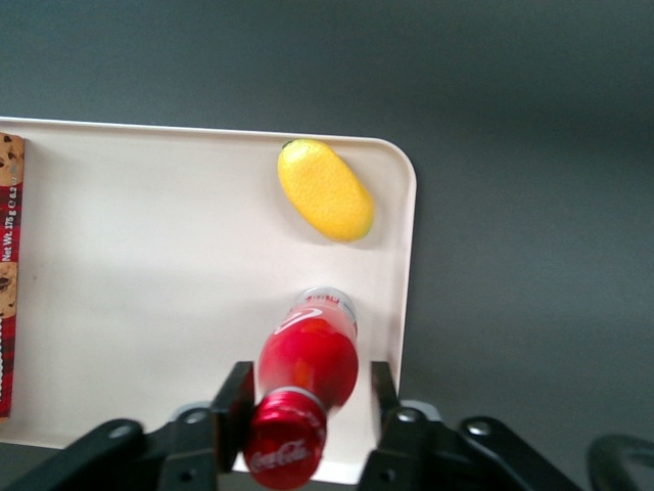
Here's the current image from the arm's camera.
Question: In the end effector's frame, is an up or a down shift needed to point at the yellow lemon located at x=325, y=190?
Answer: up

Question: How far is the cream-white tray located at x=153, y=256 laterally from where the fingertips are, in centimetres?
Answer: left: 13.7 cm

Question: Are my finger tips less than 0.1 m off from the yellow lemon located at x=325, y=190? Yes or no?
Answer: no

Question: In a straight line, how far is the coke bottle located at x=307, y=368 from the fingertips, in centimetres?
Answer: 0.5 cm

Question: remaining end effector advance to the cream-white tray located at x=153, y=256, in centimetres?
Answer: 16.9 cm

